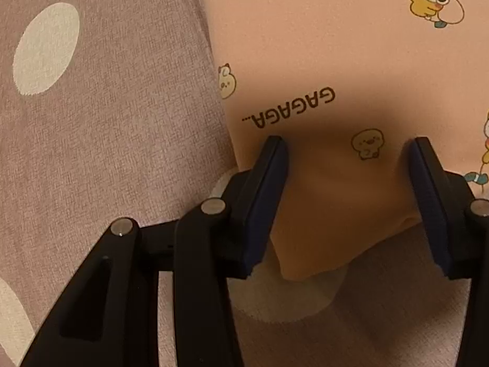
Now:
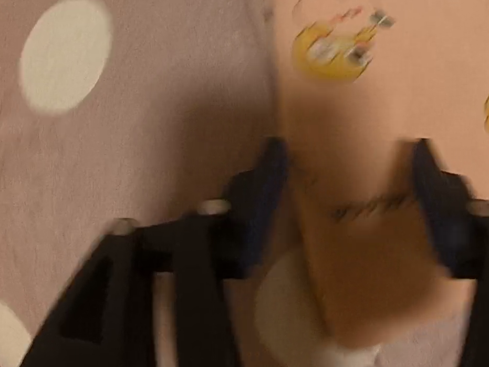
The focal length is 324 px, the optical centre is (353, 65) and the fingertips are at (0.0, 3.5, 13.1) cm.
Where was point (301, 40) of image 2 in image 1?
out of view
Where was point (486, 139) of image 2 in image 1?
[414, 23]
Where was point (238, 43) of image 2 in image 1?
[178, 0]
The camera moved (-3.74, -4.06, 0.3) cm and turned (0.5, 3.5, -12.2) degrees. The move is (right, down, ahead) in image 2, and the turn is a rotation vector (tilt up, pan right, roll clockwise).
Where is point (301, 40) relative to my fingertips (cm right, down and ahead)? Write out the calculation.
Match in image 1: out of view, so can't triangulate
Depth by eye ≈ 12.9 cm
Right of the camera = (x − centre x) × depth ÷ focal length = (301 − 353) × 12.9 ÷ 324 = -2.1 cm
Down from the camera = (y − centre y) × depth ÷ focal length = (40 − 65) × 12.9 ÷ 324 = -1.0 cm
From the fingertips = (right, down, depth) − fingertips = (-2.1, -1.0, 12.9) − (0.0, 3.5, 13.1) = (-2.1, -4.5, -0.2) cm
Between the fingers? no
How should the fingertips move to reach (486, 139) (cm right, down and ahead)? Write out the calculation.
Match in image 1: (414, 23)
Lens distortion: too large to triangulate
Depth by eye ≈ 13.9 cm
Right of the camera ≈ 6.2 cm
Down from the camera ≈ 3.5 cm
From the fingertips = (right, down, depth) − fingertips = (6.2, 3.5, 13.9) − (0.0, 3.5, 13.1) = (6.2, 0.0, 0.8) cm
Between the fingers? no
